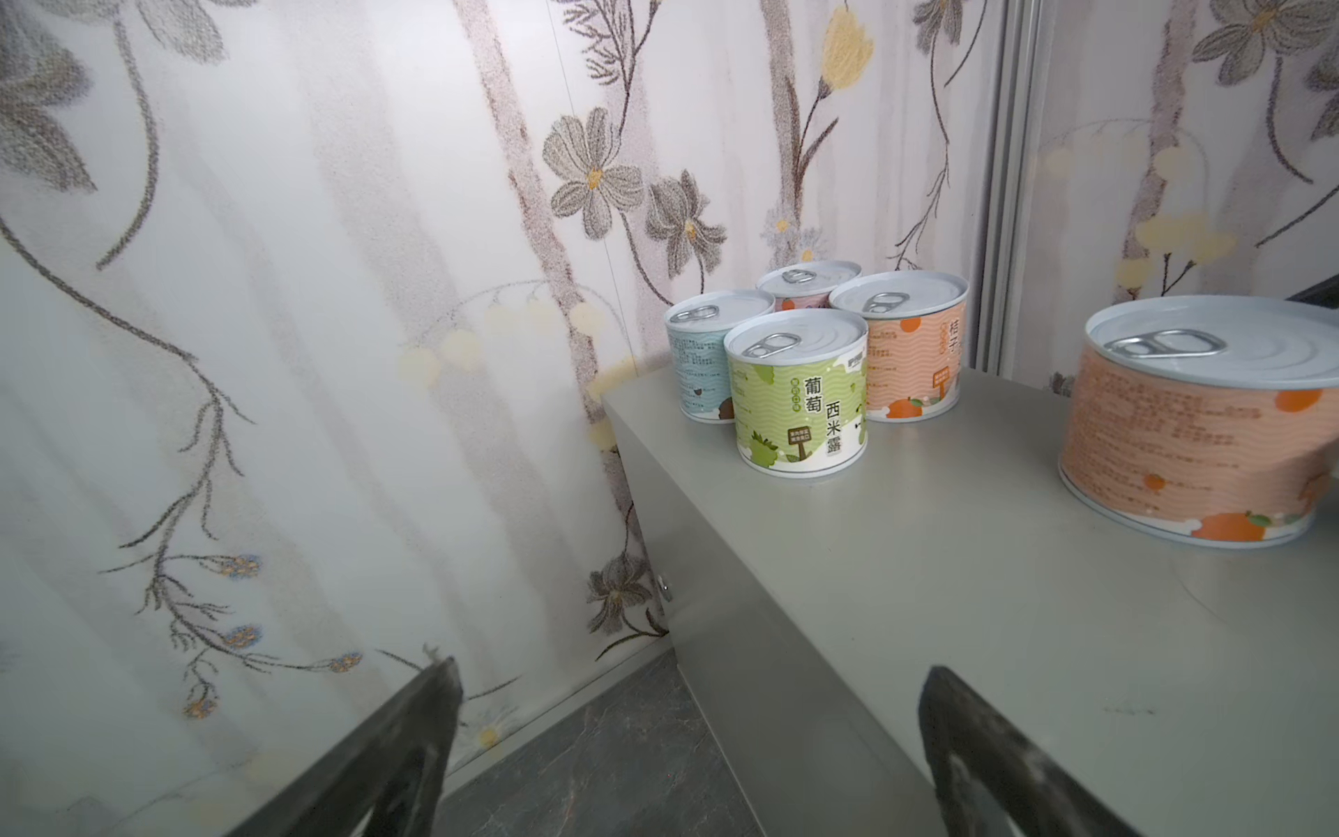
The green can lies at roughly 22.9 cm from the camera.
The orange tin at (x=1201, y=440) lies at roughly 15.5 cm from the camera.
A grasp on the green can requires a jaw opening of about 6.6 cm.
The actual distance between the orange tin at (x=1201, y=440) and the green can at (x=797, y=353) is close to 14.3 cm.
